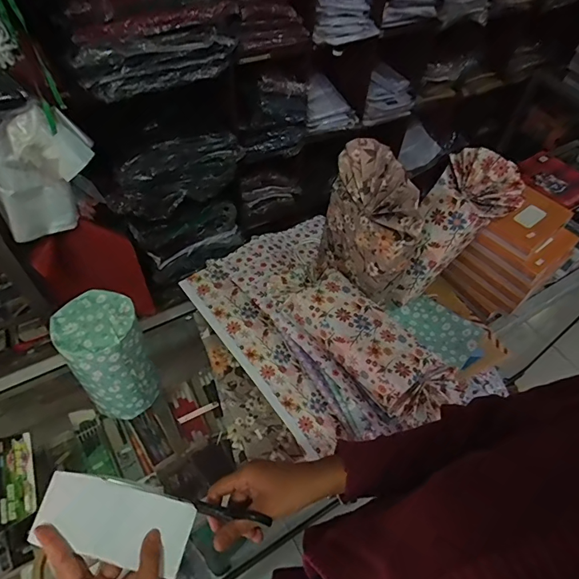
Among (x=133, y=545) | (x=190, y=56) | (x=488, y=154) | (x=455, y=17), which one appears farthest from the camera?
(x=455, y=17)

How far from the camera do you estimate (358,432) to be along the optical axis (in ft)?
2.149

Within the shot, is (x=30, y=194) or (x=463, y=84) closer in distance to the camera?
(x=30, y=194)

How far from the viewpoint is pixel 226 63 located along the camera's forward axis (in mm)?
1075

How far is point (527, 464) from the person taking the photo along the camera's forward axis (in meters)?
0.219

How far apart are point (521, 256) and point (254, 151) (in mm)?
905

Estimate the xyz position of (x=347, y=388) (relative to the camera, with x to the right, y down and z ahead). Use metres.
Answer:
(0.100, 0.169, 0.698)

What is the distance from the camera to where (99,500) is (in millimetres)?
385

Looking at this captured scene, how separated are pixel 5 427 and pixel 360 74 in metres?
1.723

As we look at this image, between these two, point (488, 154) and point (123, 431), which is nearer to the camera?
point (488, 154)

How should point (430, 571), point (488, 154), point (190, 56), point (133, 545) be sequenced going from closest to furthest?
point (430, 571) → point (133, 545) → point (488, 154) → point (190, 56)

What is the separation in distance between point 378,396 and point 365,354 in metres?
0.078

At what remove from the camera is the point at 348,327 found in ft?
2.286

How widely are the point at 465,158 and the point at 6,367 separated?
5.289ft

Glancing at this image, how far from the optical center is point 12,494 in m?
0.613

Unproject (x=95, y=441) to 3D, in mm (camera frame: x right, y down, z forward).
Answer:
(-402, 317, 869)

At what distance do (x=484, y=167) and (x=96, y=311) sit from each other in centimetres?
65.0

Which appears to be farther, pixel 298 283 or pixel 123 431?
pixel 123 431

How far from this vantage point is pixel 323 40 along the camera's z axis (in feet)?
3.768

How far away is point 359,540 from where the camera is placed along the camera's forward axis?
0.274 metres

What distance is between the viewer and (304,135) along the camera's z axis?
4.602 ft

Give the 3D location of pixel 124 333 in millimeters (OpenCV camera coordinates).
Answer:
(-218, 59, 558)

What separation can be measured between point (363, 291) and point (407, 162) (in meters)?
1.349
